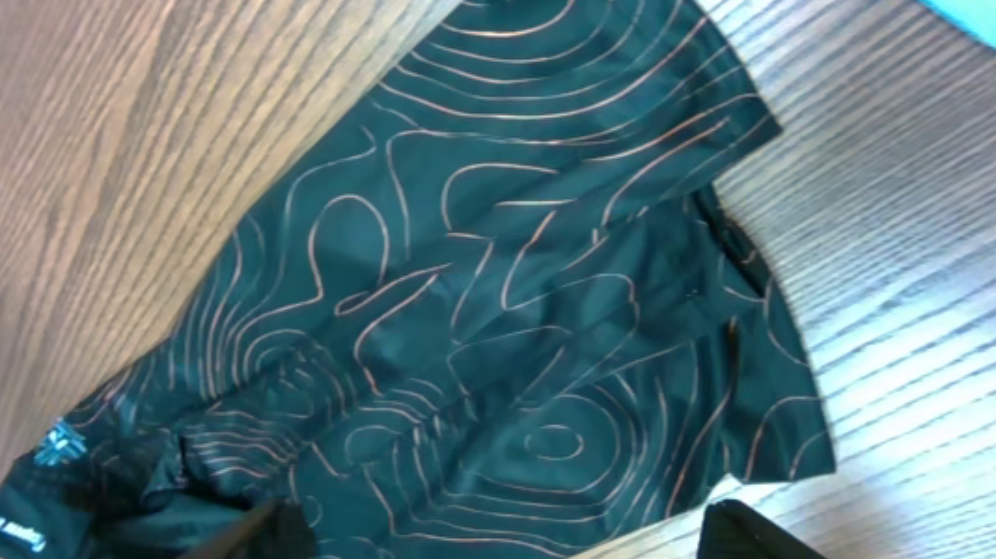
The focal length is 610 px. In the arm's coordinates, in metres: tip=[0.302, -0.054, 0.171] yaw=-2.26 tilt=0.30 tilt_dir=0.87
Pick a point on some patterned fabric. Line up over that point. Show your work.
Patterned fabric: pixel (480, 358)
Spot straight below the gripper: (628, 233)
Offset right in the picture ≈ -0.065 m
Offset up in the picture ≈ -0.070 m
Picture right, in the arm's axes = (cos(yaw), sin(yaw)) = (cos(-2.26), sin(-2.26)) = (-0.636, -0.772)
Picture up, in the arm's axes = (-sin(yaw), cos(yaw)) = (0.772, -0.636)
Move = offset right × picture right + offset up × picture up = -0.065 × (-0.636, -0.772) + (-0.070) × (0.772, -0.636) = (-0.013, 0.095) m
New position = tip + move = (0.302, -0.054) + (-0.013, 0.095) = (0.289, 0.041) m
Distance to move = √((-0.013)² + 0.095²) = 0.096 m
Already lined up (within 0.02 m)? 0.096 ≥ 0.02, so no
